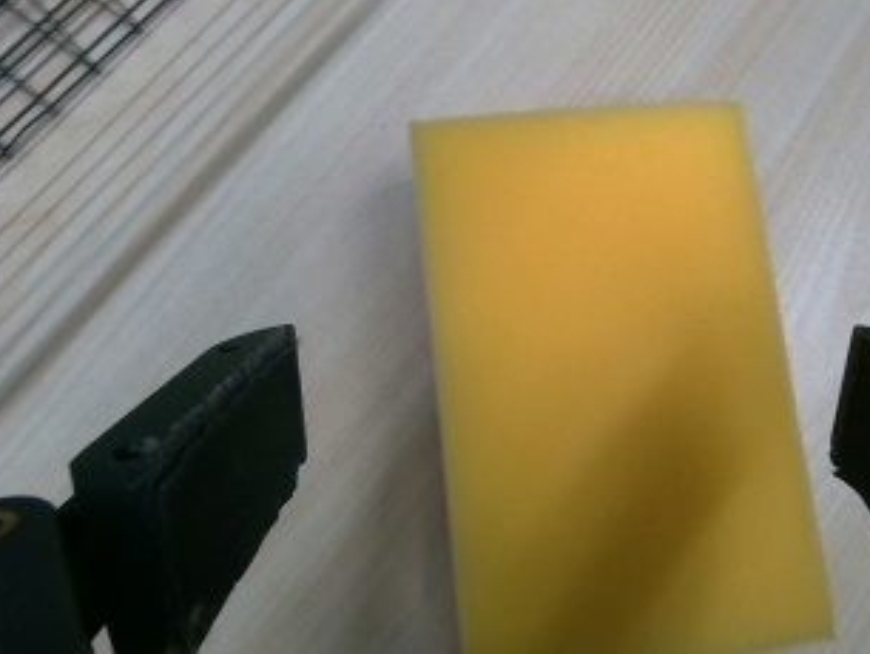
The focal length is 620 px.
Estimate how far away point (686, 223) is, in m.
0.124
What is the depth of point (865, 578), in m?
0.150
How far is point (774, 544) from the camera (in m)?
0.116
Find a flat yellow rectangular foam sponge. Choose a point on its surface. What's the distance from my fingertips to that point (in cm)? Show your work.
Where the fingertips would meet: at (567, 354), depth ≈ 11.4 cm
Flat yellow rectangular foam sponge: at (615, 385), depth ≈ 11.7 cm
Ahead = object depth − fingertip depth = 11.7 − 11.4 = 0.3 cm
Right of the fingertips ≈ 0.9 cm
Down from the fingertips ≈ 0.6 cm
Total distance = √(ahead² + right² + down²) = √(0.3² + 0.9² + 0.6²) = 1.1 cm
